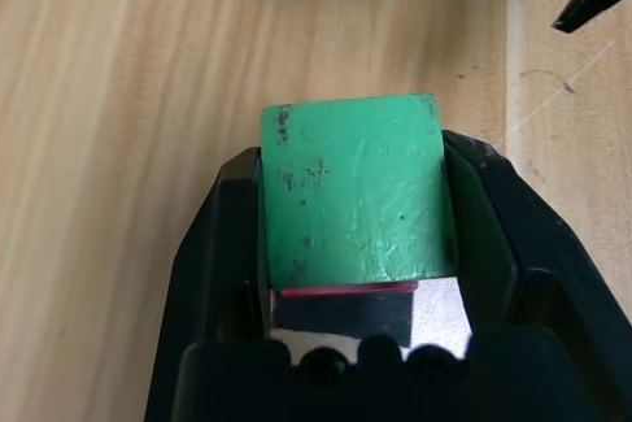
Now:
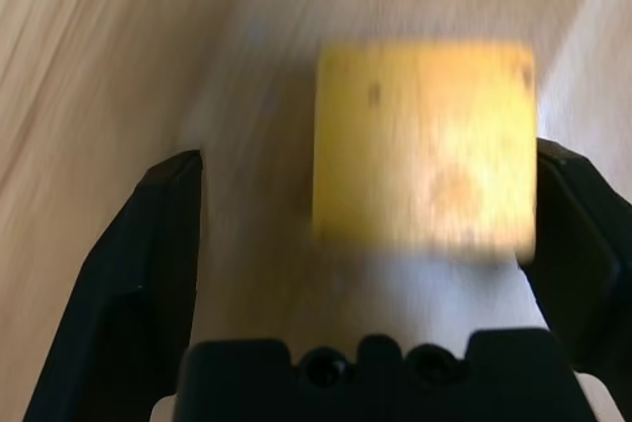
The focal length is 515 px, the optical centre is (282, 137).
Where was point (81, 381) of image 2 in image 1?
on the gripper
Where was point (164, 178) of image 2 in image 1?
on the gripper
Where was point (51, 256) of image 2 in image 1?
out of view
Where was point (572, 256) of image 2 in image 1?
on the gripper
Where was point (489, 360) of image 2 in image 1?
on the gripper
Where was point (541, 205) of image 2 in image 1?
on the gripper
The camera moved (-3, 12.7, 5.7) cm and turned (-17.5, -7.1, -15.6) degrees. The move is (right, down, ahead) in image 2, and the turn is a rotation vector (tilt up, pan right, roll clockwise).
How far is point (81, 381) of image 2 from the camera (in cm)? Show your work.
In image 1: it moves with the camera, so can't triangulate
Depth by eye ≈ 6.4 cm
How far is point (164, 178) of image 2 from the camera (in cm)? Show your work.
In image 1: it moves with the camera, so can't triangulate
Depth by eye ≈ 10.4 cm
